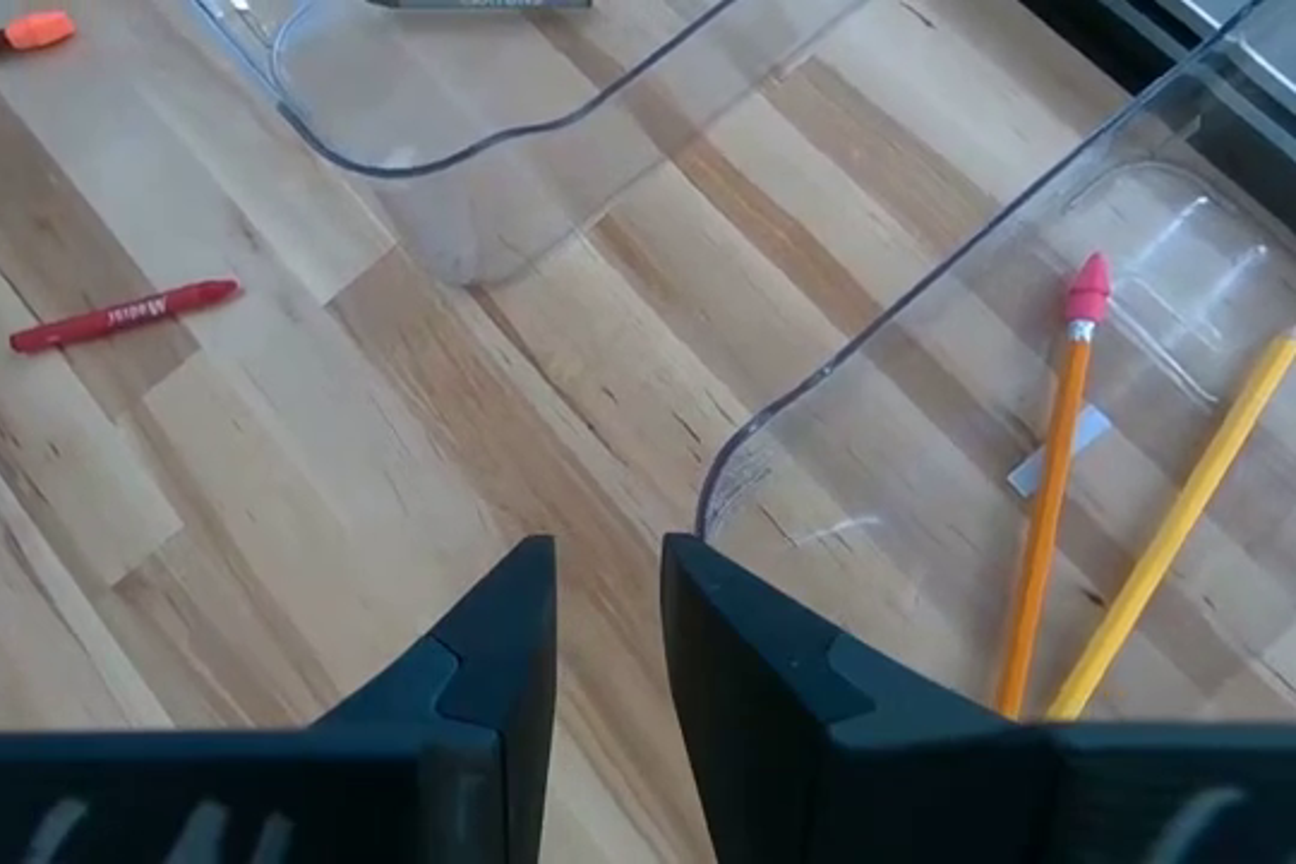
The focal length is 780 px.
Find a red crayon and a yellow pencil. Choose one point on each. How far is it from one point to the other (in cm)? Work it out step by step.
Red crayon: at (126, 315), depth ≈ 29.6 cm
Yellow pencil: at (1155, 567), depth ≈ 25.1 cm
Offset across the image ≈ 36.9 cm
Depth offset = 29.6 - 25.1 = 4.5 cm
Total distance = √(offset across the image² + depth offset²) = √(36.9² + 4.5²) = 37.2 cm
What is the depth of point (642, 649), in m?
0.265
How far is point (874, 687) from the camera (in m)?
0.065
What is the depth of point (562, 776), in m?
0.259
